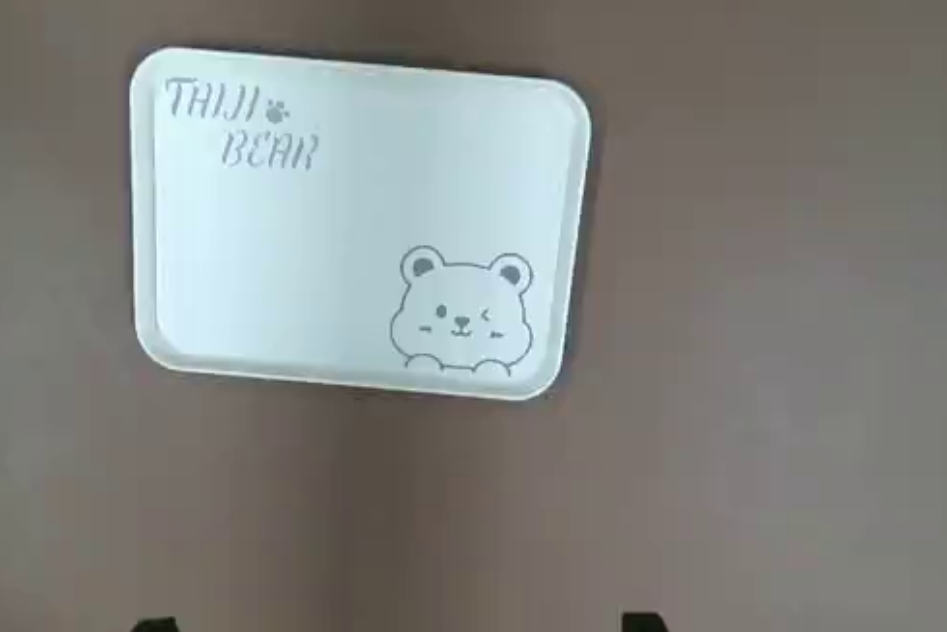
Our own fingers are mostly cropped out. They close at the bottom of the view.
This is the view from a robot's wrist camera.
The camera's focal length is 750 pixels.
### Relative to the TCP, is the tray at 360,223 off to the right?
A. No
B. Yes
A.

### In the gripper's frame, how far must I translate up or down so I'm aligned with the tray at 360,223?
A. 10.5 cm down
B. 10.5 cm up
B.

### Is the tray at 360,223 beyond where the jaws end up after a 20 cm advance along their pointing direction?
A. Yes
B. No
A.

